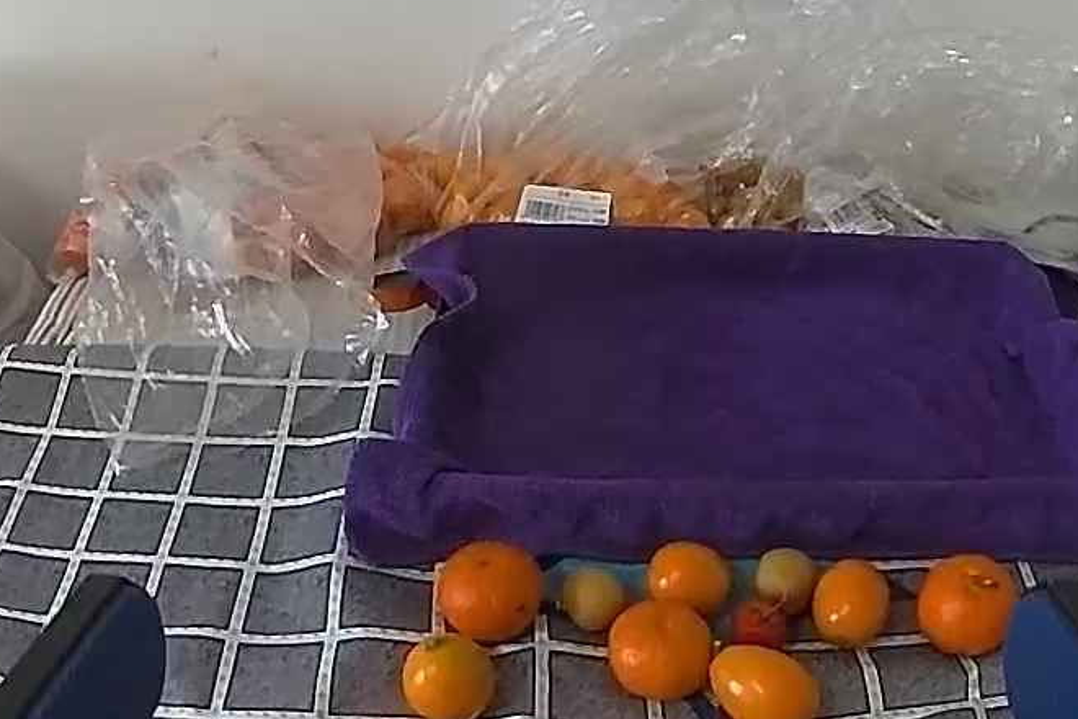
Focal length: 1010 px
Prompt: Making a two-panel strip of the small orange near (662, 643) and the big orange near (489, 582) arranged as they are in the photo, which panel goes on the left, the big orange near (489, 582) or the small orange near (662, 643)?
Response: the big orange

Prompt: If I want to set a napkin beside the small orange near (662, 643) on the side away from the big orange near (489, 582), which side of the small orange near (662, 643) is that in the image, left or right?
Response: right

